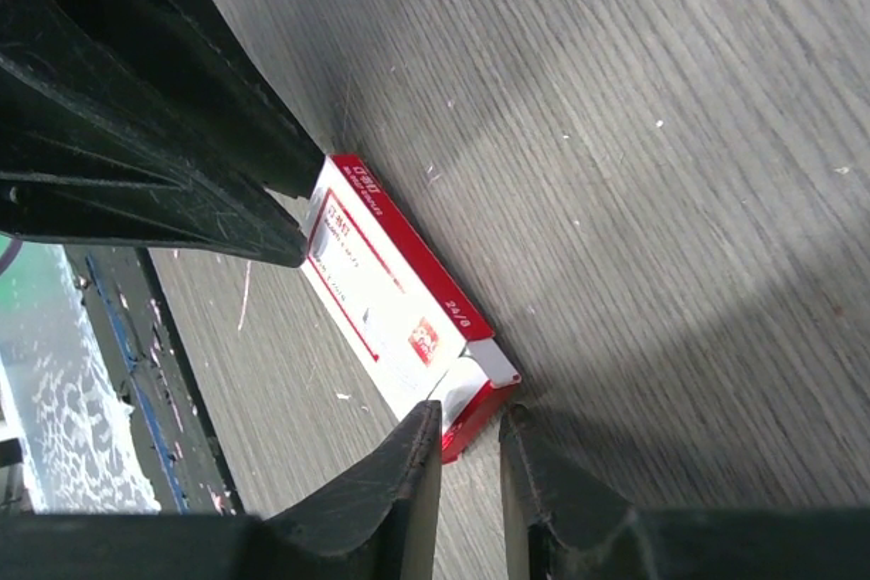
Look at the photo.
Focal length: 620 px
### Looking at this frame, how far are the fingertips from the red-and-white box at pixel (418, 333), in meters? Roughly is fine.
0.02 m.

